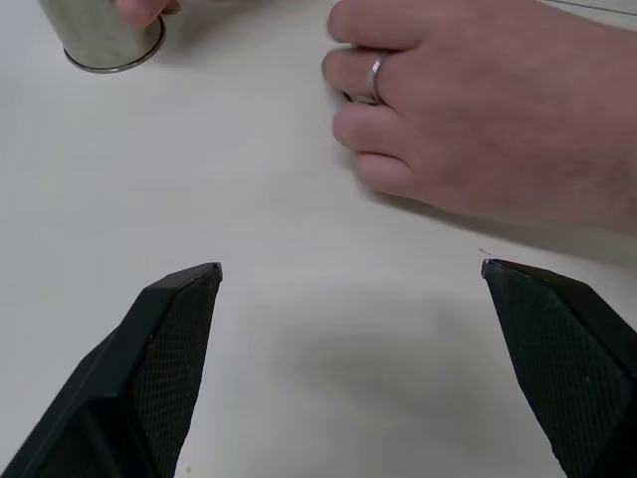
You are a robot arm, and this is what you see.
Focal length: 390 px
Operator: Pick the farther one: the spot at column 472, row 129 or the spot at column 324, row 68.
(A) the spot at column 324, row 68
(B) the spot at column 472, row 129
Robot: (A) the spot at column 324, row 68
Operator: Which would the camera see as farther away: the spot at column 591, row 200 or the spot at column 591, row 407?
(A) the spot at column 591, row 407
(B) the spot at column 591, row 200
Robot: (B) the spot at column 591, row 200
Operator: Can you tell how far the spot at column 572, row 339 is from the camera?
(A) 10.1 cm
(B) 6.8 cm
Robot: (B) 6.8 cm
Operator: distance from the spot at column 324, row 68 to the spot at column 432, row 195?
(A) 3.9 cm
(B) 2.0 cm
(C) 7.5 cm
Robot: (C) 7.5 cm
Operator: For this image, determine the depth of the spot at column 432, row 195.
(A) 7.6 cm
(B) 15.6 cm
Robot: (B) 15.6 cm
Operator: How far away does the spot at column 436, row 62 sit from the point where this was shot?
(A) 26.2 cm
(B) 13.0 cm
(C) 52.6 cm
Robot: (B) 13.0 cm
Operator: how far the spot at column 472, row 129 from the spot at column 591, row 200
(A) 0.5 cm
(B) 4.5 cm
(C) 2.2 cm
(D) 1.1 cm
Robot: (B) 4.5 cm
